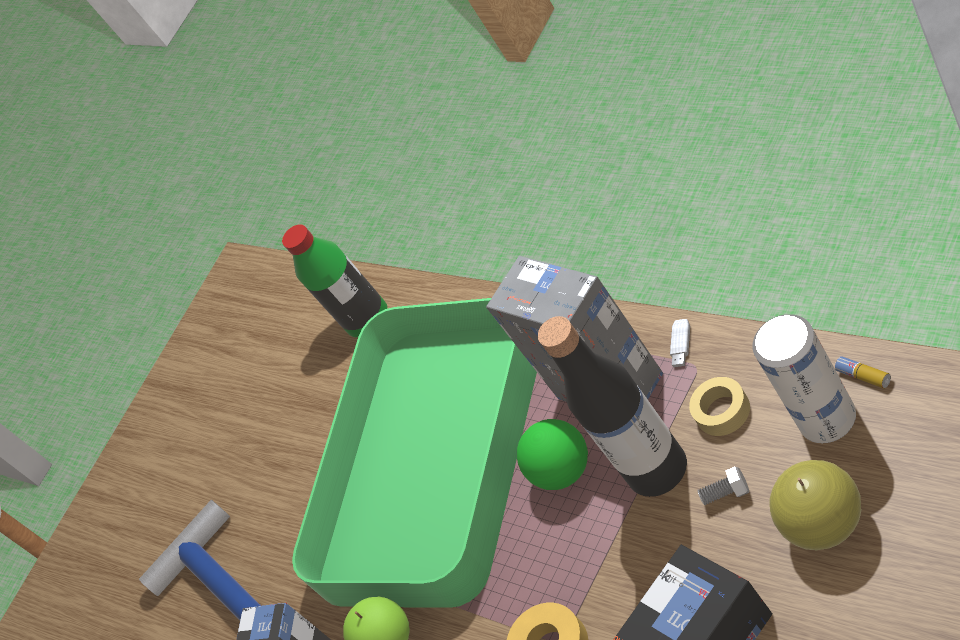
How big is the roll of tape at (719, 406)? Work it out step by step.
Physical span ≈ 5.1 cm
Endpoints: (696, 422), (742, 391)
Apparent span = √((742 - 696)² + (422 - 391)²) = 55 px
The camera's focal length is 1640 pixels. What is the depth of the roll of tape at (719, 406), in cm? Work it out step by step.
Distance from the camera = focal length × physical span / apparent span = 1640 × 5.1 / 55 = 152.1 cm
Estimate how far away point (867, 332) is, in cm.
244.9
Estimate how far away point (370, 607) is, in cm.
151.1
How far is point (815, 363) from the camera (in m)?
1.373
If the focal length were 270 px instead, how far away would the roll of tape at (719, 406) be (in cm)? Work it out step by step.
Distance from the camera = focal length × physical span / apparent span = 270 × 5.1 / 55 = 25.0 cm
